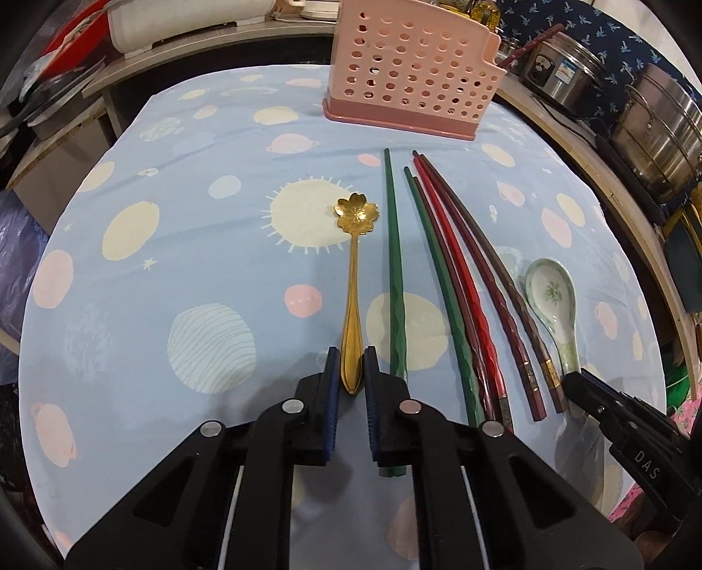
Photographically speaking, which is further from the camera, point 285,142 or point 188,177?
point 285,142

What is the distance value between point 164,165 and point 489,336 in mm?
281

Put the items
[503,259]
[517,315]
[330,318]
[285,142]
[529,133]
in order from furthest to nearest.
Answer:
[529,133]
[285,142]
[503,259]
[517,315]
[330,318]

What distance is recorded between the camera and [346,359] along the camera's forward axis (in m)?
0.12

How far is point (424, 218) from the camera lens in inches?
7.17

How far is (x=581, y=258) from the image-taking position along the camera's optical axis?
0.678 ft

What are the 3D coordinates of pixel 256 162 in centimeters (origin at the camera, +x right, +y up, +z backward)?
(-7.4, 9.6, -18.8)

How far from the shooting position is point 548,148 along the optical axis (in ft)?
1.15

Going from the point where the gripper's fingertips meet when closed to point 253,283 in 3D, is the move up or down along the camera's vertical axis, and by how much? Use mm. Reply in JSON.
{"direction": "up", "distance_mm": 36}

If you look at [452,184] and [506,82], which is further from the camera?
[506,82]

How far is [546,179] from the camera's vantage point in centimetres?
27.2

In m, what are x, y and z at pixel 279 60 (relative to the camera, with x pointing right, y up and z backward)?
(-0.184, 0.575, -0.495)

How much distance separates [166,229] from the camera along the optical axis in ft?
0.48

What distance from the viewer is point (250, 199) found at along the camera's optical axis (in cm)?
16.9

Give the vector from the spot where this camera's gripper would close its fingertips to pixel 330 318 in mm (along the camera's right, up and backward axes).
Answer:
(-11, 17, -7)

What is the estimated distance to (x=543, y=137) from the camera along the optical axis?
385 millimetres

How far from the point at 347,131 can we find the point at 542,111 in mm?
547

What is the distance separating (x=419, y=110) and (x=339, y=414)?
0.923 feet

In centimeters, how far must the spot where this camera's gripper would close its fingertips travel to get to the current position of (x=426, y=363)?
4.0

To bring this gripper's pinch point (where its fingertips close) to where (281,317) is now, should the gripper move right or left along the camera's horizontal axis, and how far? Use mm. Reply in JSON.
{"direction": "left", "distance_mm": 35}

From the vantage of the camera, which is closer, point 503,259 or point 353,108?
point 503,259

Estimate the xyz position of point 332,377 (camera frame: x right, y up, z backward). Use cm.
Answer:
(-0.7, -3.5, -9.8)

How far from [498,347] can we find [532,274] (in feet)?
0.22

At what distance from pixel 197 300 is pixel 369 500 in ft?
0.44

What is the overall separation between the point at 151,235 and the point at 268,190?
8.9cm

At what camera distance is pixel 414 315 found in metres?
0.15

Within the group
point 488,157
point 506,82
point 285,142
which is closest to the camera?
point 285,142
